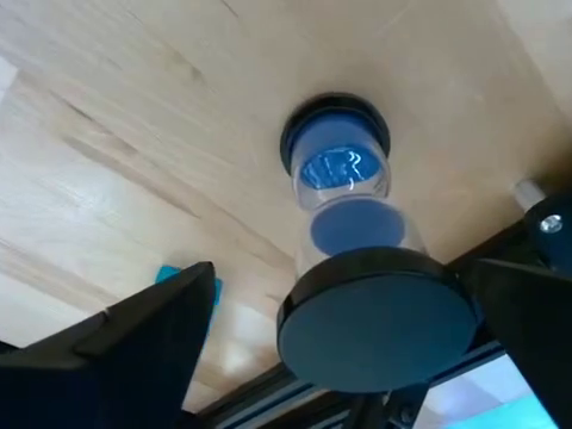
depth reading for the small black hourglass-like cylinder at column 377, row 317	8 centimetres
